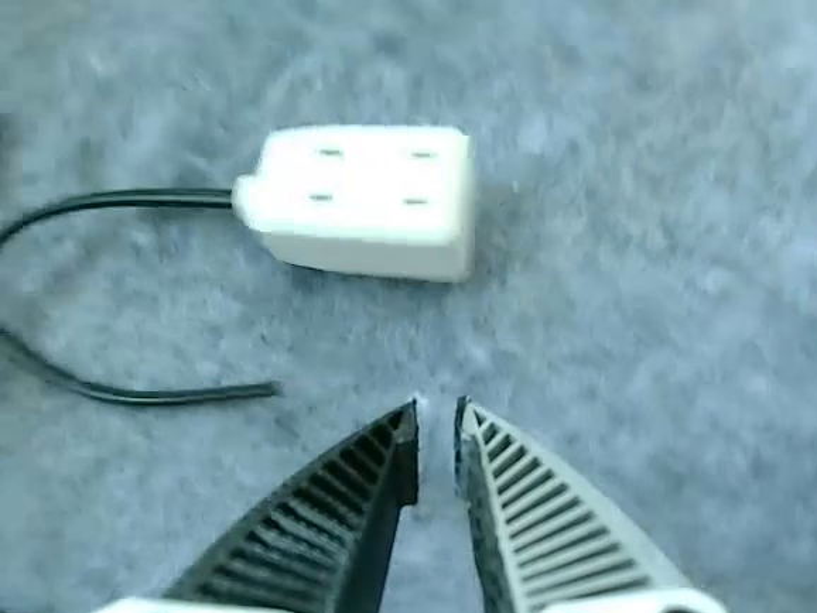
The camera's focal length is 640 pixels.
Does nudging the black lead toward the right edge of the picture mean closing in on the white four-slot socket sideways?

Yes

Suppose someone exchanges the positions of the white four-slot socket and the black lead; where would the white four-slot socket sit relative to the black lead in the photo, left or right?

Left

